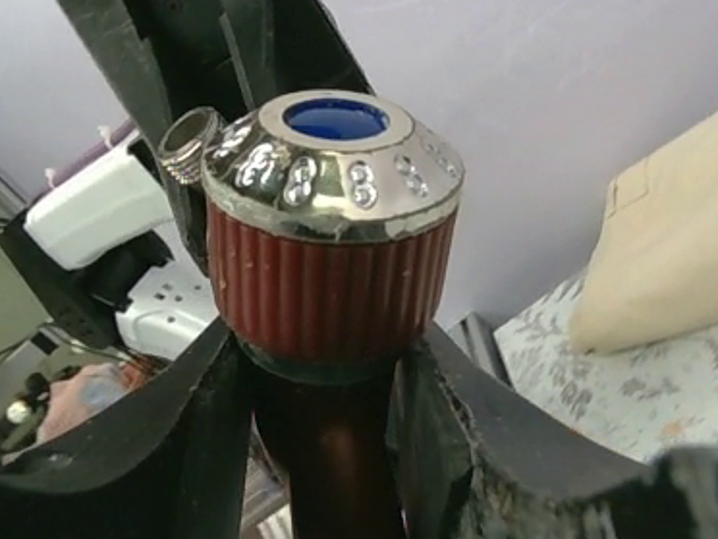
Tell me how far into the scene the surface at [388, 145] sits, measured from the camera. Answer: Depth: 0.10 m.
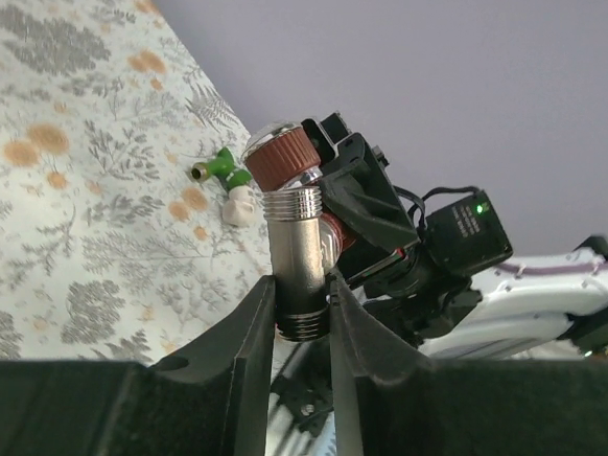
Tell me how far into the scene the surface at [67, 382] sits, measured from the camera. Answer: Depth: 0.03 m.
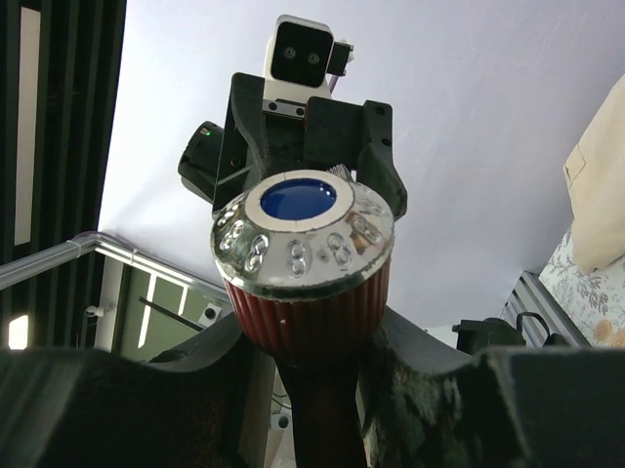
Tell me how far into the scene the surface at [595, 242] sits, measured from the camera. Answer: Depth: 0.48 m.
